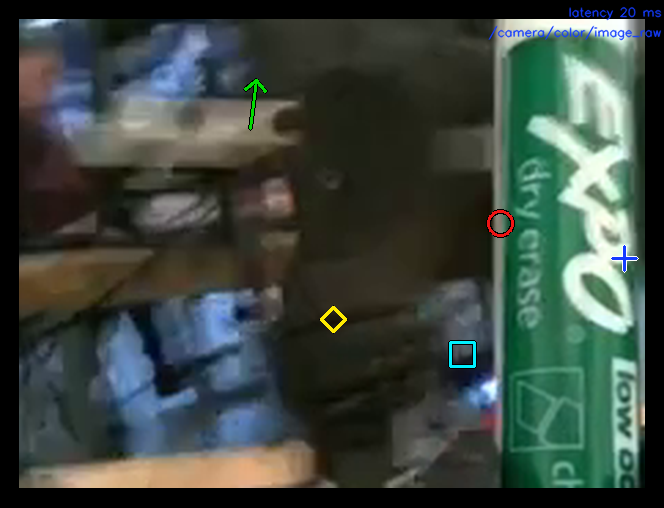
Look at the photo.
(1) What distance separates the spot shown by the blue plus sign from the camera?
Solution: approximately 0.099 m
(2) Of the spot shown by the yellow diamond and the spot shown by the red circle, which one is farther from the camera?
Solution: the spot shown by the yellow diamond
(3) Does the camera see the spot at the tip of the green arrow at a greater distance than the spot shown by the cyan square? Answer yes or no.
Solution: no
